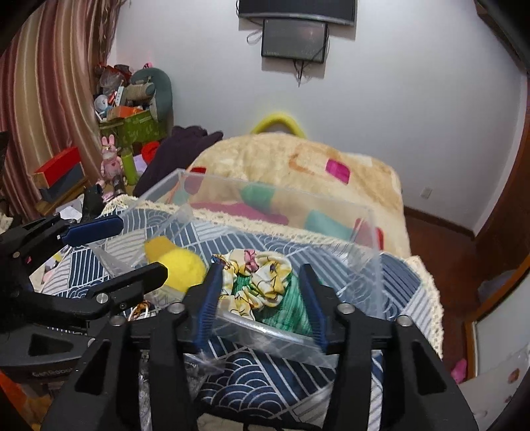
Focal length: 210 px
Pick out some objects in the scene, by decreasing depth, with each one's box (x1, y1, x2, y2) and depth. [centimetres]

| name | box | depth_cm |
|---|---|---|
| green storage box | [99, 111, 167, 149] | 124.2 |
| pink rabbit toy | [101, 135, 123, 181] | 81.1 |
| dark purple clothing | [133, 126, 223, 197] | 67.5 |
| beige blanket | [190, 133, 410, 258] | 60.4 |
| clear plastic box | [91, 170, 383, 367] | 29.8 |
| yellow plush toy | [144, 236, 207, 293] | 15.5 |
| clear plastic bag | [138, 350, 225, 431] | 14.0 |

